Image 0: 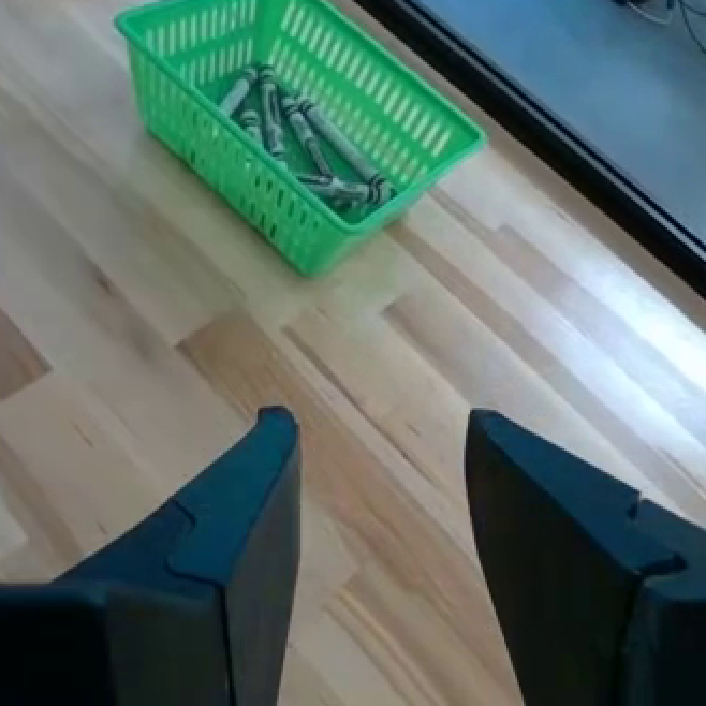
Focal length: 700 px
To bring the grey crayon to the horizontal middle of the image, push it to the right.
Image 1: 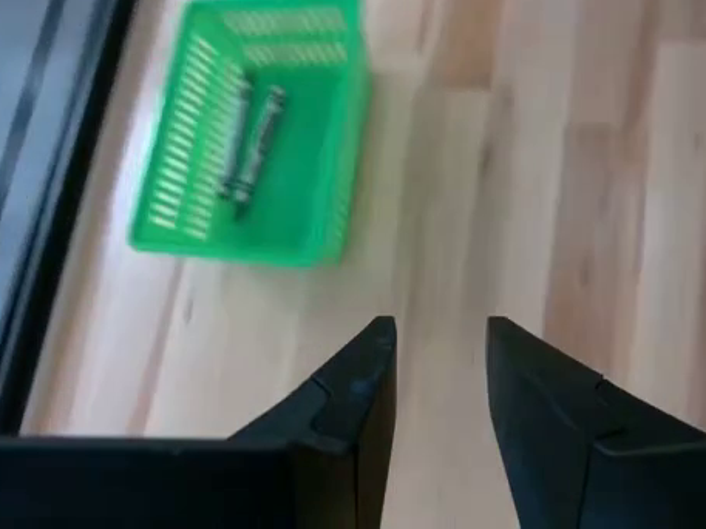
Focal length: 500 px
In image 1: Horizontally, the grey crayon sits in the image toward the left.
